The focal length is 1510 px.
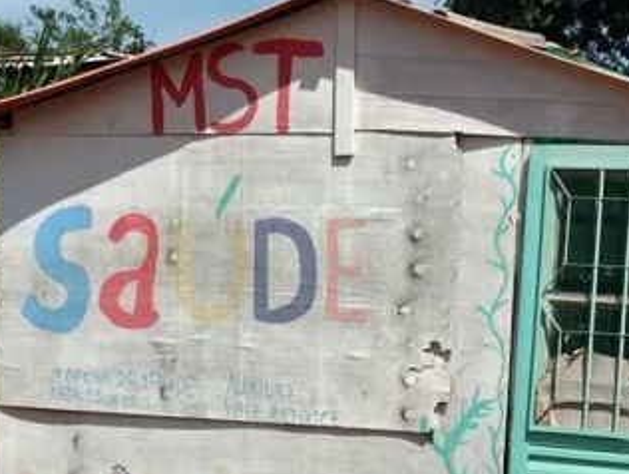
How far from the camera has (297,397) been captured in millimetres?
6710

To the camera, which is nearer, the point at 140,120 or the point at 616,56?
the point at 140,120

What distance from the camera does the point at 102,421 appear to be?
6995mm

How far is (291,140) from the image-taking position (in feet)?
22.0

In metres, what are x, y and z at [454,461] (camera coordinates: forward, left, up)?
(6.47, -0.60, -0.96)

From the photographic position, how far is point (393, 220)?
21.6 ft

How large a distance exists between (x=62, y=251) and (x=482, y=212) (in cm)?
198

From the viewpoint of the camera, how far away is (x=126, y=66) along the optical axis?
678cm

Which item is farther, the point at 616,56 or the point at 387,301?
the point at 616,56

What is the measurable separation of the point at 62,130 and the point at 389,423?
6.68ft

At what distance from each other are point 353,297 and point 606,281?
109cm

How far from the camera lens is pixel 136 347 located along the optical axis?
22.8ft

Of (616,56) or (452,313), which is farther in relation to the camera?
(616,56)

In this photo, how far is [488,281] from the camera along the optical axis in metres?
6.44

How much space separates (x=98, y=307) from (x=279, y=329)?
89 centimetres

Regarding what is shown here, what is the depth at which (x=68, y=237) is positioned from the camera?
23.1ft

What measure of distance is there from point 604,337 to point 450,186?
904 mm

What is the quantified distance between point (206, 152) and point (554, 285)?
166 centimetres

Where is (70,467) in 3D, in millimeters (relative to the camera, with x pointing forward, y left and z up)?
(7023, 1147, -1079)

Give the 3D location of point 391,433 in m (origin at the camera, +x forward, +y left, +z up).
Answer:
(6.57, -0.33, -0.85)

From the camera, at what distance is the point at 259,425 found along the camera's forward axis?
6.77 m
